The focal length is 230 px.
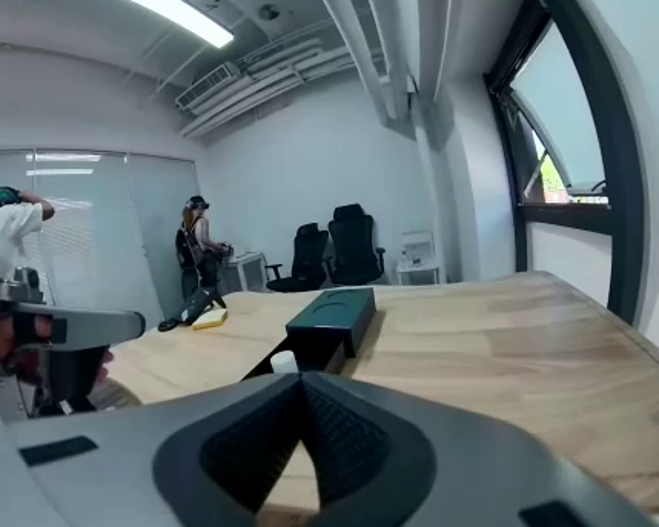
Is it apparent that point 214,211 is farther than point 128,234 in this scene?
Yes

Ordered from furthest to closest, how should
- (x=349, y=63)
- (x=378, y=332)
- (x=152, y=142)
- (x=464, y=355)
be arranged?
1. (x=152, y=142)
2. (x=349, y=63)
3. (x=378, y=332)
4. (x=464, y=355)

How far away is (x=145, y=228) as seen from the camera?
233.9 centimetres

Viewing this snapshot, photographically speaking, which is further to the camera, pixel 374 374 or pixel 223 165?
pixel 223 165

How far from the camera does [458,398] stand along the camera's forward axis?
289 millimetres

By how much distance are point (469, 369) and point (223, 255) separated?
2.820 m

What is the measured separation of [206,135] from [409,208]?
10.653 feet

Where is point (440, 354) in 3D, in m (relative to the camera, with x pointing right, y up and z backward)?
(0.208, -0.167, -0.403)

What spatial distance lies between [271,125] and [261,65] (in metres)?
0.796

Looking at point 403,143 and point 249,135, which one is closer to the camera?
point 403,143

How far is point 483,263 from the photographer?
4.758 ft

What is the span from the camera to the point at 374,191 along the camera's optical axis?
2639 mm

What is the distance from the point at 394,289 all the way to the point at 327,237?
1970 millimetres

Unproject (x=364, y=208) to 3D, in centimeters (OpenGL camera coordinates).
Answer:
(42.3, 65.2, -271.1)

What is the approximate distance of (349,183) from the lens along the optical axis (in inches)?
106.21

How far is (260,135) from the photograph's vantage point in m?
2.890

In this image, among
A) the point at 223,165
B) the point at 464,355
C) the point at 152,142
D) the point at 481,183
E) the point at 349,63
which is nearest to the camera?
the point at 464,355

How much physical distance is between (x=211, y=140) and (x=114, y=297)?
8.823 ft

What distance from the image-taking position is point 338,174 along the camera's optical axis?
2.709m

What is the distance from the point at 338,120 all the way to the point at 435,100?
1178 millimetres

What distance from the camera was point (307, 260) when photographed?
274.8cm

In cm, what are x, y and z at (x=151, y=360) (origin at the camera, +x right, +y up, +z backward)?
(-49.9, -27.9, -52.0)

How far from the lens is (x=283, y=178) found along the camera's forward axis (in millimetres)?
2927
